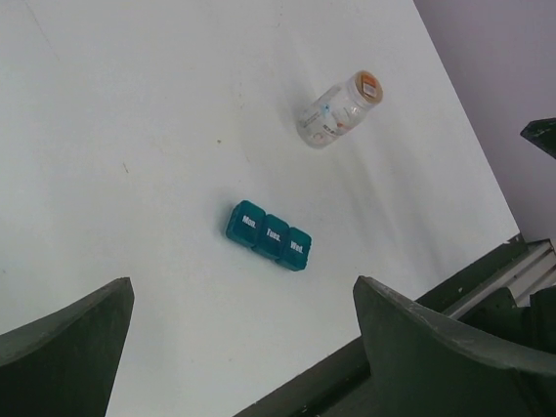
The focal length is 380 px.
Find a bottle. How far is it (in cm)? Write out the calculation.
Position in the image: (344, 105)
Edges: (304, 139), (376, 79)
Size in the image = sqrt((376 - 304)^2 + (139 - 79)^2) = 94 px
Real size ≈ 10.0 cm
Distance from the camera = focal length * real size / size in the image = 380 * 10.0 / 94 = 40.4 cm
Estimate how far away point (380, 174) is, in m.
0.513
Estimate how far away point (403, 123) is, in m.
0.573
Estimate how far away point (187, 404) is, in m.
0.310
